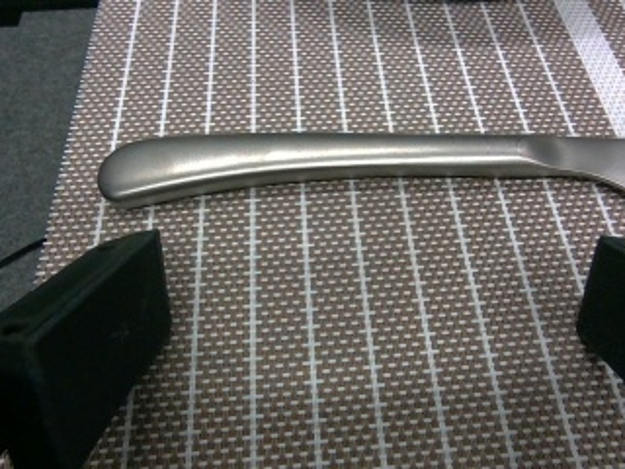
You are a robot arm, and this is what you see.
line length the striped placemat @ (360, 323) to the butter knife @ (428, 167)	4.4 centimetres
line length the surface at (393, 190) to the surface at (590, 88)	7.2 centimetres
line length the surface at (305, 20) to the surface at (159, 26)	4.8 centimetres
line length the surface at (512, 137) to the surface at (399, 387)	7.0 centimetres
